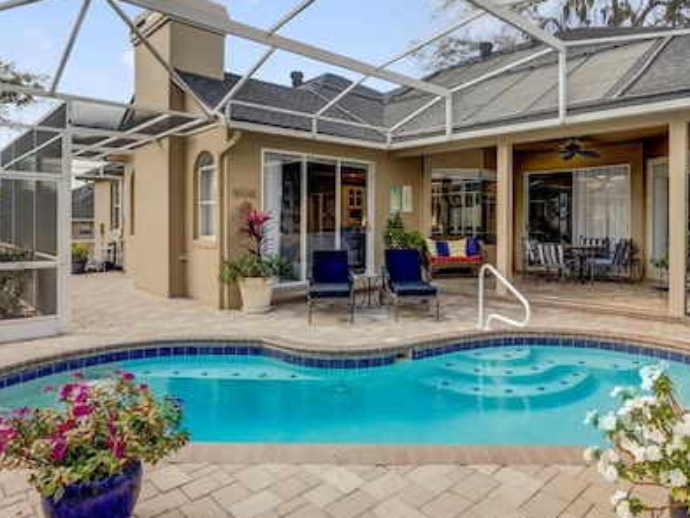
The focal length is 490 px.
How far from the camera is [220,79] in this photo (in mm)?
10407

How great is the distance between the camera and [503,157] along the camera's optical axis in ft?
29.7

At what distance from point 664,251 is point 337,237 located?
7287mm

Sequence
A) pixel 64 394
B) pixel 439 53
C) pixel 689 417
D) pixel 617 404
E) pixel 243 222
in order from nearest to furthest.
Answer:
pixel 689 417, pixel 64 394, pixel 617 404, pixel 243 222, pixel 439 53

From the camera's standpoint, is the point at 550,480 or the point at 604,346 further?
the point at 604,346

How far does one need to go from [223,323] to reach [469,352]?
3.58 meters

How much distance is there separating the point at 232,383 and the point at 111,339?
6.06 ft

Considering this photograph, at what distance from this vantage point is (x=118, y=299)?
9.82 metres

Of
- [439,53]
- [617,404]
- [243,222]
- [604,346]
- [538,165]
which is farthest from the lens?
[439,53]

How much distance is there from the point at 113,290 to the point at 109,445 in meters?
9.72

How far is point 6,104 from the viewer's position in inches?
545

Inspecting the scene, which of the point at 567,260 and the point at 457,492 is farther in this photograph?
the point at 567,260

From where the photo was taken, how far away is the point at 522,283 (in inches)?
430

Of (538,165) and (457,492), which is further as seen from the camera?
(538,165)

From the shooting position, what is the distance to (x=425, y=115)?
1082cm

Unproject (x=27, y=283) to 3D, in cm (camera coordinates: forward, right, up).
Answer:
(676, -423, -32)

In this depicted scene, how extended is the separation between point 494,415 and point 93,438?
12.6 feet

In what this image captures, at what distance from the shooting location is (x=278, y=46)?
596cm

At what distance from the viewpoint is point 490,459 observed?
318cm

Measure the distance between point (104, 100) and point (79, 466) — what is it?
20.8 feet

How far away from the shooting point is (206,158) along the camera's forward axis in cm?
934

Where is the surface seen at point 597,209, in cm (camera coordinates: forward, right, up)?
(1195, 627, 123)

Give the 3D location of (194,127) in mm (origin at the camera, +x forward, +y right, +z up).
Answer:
(9133, -2768, 2442)
